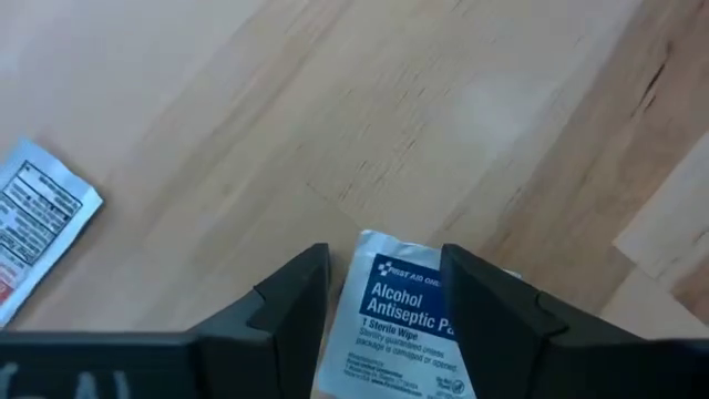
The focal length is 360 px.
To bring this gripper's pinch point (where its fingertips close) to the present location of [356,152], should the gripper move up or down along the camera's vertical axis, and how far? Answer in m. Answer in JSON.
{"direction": "up", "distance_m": 0.034}

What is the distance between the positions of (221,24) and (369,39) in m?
0.046

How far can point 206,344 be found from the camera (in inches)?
1.38

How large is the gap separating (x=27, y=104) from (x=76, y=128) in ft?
0.053

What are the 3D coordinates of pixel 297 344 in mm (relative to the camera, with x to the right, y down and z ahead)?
(-12, 28, 70)

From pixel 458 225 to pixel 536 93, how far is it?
49 millimetres

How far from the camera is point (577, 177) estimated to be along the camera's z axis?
0.112 metres

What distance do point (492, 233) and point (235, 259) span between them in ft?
0.259

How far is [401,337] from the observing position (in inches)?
4.28

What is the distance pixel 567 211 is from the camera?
111 mm

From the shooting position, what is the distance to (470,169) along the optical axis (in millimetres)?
111

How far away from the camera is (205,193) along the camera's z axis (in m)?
0.108

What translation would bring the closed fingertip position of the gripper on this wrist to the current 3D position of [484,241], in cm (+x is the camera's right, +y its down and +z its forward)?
(2.9, -0.7, 0.1)

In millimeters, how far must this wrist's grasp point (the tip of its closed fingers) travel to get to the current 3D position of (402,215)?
16

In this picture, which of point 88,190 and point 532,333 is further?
point 88,190

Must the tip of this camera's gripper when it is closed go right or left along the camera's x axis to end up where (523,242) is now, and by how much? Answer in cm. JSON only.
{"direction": "right", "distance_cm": 4.2}

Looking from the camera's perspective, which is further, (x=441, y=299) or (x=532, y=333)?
(x=441, y=299)

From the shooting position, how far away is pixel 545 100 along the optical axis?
0.112m

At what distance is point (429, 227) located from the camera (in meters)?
0.110

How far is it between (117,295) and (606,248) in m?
0.151

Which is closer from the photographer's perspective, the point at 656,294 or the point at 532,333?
the point at 532,333

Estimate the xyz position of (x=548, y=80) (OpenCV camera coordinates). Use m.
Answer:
(0.061, -0.039, 0.112)

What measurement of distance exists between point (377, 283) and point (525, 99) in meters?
0.074

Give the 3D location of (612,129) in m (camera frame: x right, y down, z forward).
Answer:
(0.081, -0.023, 0.112)

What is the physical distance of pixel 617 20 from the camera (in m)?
0.113
